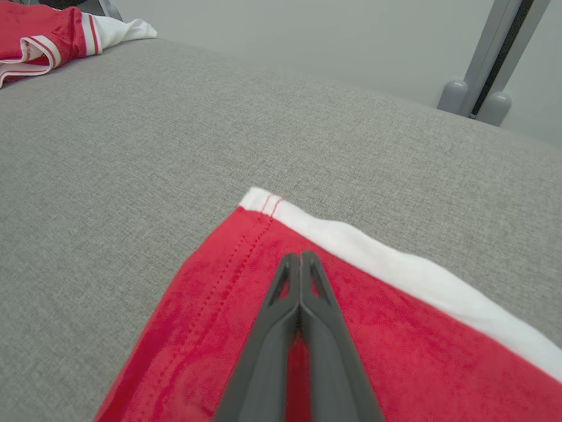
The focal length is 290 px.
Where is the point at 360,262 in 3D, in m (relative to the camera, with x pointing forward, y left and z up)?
(0.139, -0.039, -0.025)

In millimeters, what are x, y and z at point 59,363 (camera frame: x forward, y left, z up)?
(126, 96, -66)

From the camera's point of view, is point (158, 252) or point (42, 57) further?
point (42, 57)

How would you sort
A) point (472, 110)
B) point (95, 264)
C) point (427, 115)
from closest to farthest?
point (95, 264), point (427, 115), point (472, 110)

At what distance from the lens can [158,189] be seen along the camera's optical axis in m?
0.184

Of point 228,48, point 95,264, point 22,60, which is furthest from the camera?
point 228,48

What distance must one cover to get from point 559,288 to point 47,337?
0.805 feet

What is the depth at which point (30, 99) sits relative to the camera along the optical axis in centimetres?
27.8

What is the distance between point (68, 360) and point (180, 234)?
7.3 centimetres

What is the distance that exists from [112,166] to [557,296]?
10.54 inches

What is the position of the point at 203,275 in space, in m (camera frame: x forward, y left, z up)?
(0.139, 0.037, -0.031)

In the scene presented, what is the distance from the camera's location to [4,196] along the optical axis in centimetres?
19.4

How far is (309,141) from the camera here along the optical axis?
20.8 cm

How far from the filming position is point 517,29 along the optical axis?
38.3 cm

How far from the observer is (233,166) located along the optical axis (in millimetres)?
193

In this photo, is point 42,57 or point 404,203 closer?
point 404,203

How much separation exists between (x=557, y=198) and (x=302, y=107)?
18.9 cm

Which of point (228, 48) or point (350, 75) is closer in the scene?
point (350, 75)

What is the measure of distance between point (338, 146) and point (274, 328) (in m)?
0.158

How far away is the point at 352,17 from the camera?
49.7 centimetres

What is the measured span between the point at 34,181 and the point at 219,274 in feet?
0.527

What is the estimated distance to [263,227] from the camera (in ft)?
0.509

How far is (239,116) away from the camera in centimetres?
23.3
